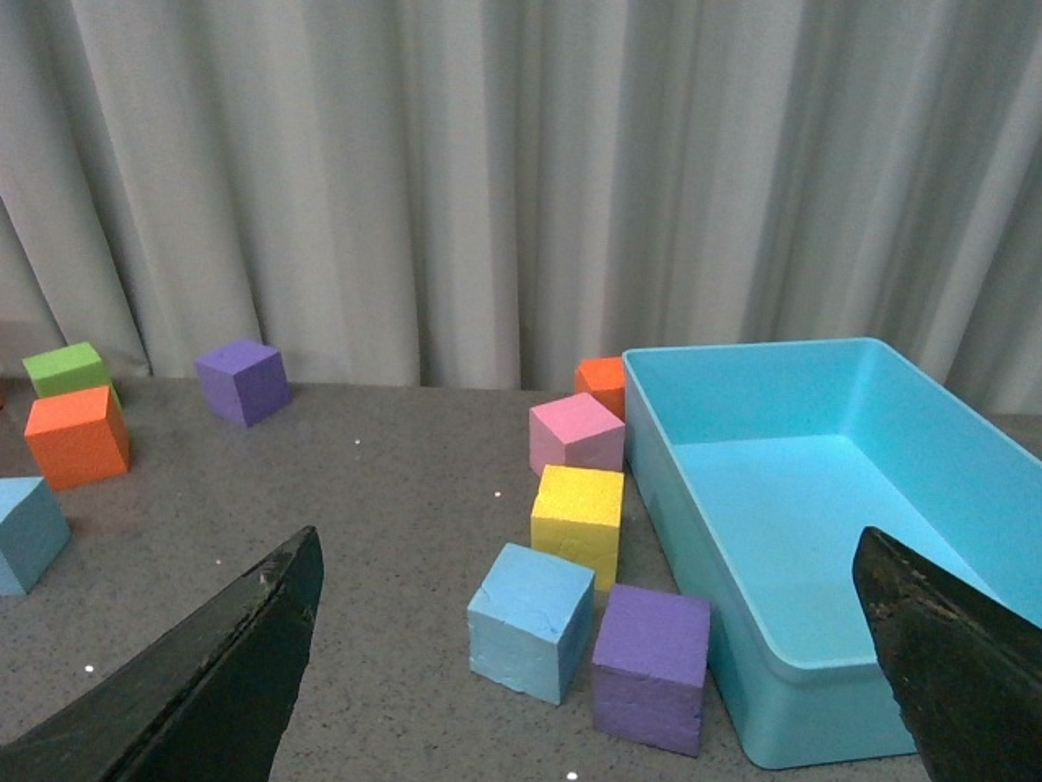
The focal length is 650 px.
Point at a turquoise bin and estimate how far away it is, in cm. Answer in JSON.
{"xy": [772, 448], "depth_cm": 60.5}
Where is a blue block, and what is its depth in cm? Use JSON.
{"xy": [529, 615], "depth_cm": 37.0}
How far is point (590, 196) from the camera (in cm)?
62.7
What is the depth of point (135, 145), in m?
0.578
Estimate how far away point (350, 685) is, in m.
0.396
